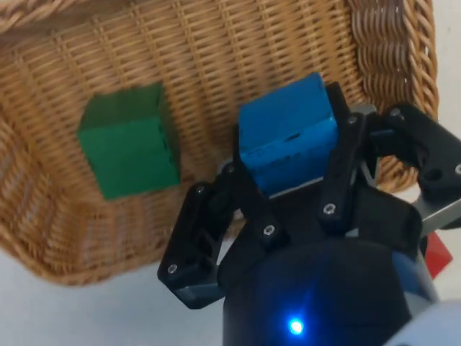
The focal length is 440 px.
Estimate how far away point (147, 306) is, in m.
0.433
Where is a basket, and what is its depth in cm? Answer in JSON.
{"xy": [218, 53], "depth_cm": 29.1}
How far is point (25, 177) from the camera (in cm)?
31.2
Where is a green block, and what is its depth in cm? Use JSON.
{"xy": [127, 135], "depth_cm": 25.7}
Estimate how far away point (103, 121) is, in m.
0.262
